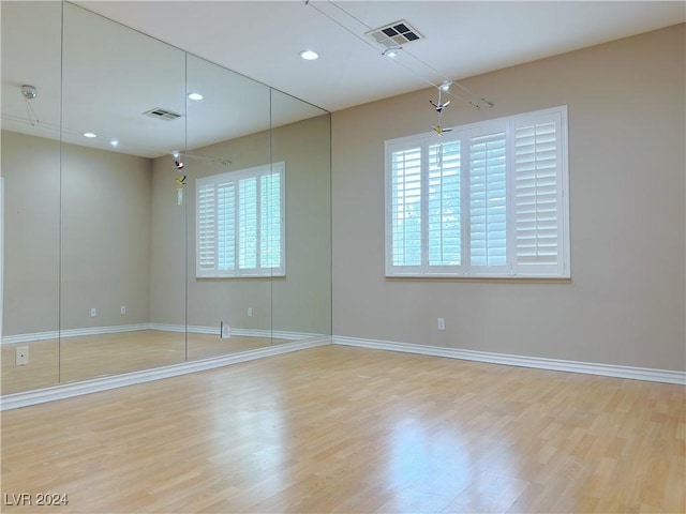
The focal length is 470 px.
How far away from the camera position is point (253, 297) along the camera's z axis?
16.6 ft

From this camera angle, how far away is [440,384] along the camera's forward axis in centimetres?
380

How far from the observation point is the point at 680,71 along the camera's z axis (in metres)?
3.79

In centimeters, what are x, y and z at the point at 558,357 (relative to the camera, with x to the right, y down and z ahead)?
(200, 93, 431)

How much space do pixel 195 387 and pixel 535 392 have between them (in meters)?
2.68

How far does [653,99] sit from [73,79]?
4701 millimetres

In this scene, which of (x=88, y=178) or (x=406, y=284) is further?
(x=406, y=284)

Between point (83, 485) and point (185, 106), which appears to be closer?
point (83, 485)

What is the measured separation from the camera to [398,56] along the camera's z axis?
173 inches

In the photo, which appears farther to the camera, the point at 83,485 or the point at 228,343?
the point at 228,343

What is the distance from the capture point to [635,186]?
3.96m

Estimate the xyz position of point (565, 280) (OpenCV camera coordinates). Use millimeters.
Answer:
(2044, 212, 4277)

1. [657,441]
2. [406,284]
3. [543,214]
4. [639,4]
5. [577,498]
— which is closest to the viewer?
[577,498]

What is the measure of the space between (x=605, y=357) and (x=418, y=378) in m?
1.66

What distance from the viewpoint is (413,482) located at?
204 centimetres

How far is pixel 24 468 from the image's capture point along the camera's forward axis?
85.7 inches

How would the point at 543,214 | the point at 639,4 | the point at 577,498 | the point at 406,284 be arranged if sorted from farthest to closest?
the point at 406,284
the point at 543,214
the point at 639,4
the point at 577,498

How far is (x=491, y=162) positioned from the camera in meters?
4.68

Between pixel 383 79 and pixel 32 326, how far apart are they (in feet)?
12.9

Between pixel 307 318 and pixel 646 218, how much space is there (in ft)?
11.8

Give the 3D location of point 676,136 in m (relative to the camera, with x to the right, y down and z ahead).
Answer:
(2.73, -0.98, 3.80)

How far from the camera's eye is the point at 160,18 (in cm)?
369

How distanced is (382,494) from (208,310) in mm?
3160
